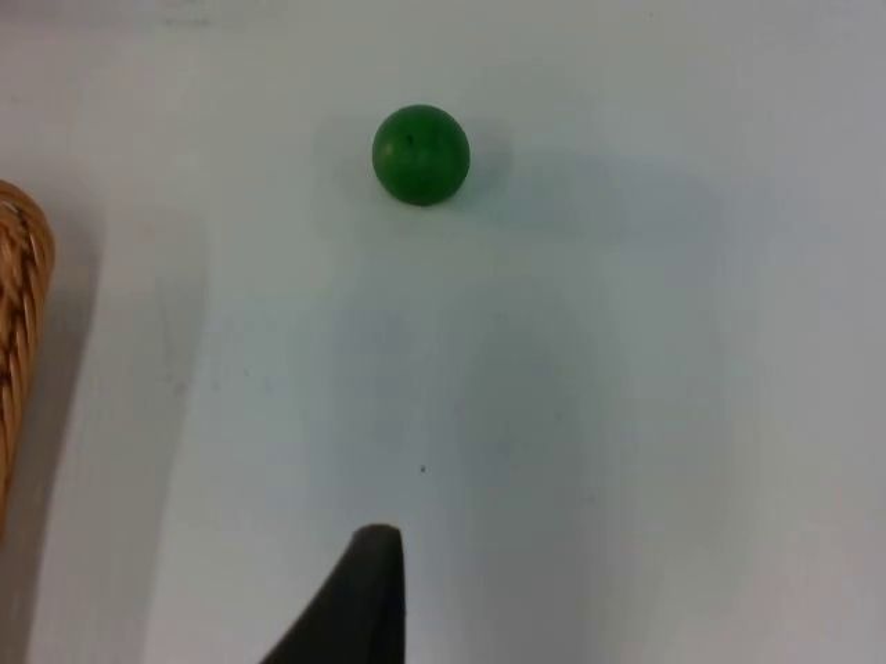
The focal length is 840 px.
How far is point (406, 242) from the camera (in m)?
0.39
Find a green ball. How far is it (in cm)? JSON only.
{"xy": [420, 145], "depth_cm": 36.6}
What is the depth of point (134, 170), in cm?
40.1
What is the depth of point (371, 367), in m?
0.38
